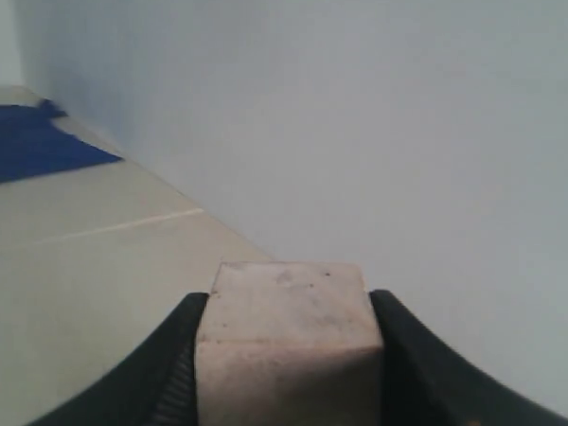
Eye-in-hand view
[request] Estimate the distance from the camera to the spot at (317, 205).
(a) 0.714 m
(b) 1.665 m
(c) 1.090 m
[reply] (a) 0.714 m
[request] How far from the camera would you say the spot at (328, 166) is?
(a) 0.678 m
(b) 2.331 m
(c) 1.257 m
(d) 4.320 m
[reply] (a) 0.678 m
[request] Could you estimate how far the spot at (307, 78) is from the camera?
(a) 0.674 m
(b) 1.462 m
(c) 0.311 m
(d) 3.171 m
[reply] (a) 0.674 m
[request] The spot at (322, 8) vs the spot at (26, 68): is the first one nearer the camera?
(a) Yes
(b) No
[reply] (a) Yes
[request] which one is more distant the spot at (157, 287) or the spot at (184, 155)
(a) the spot at (184, 155)
(b) the spot at (157, 287)
[reply] (a) the spot at (184, 155)
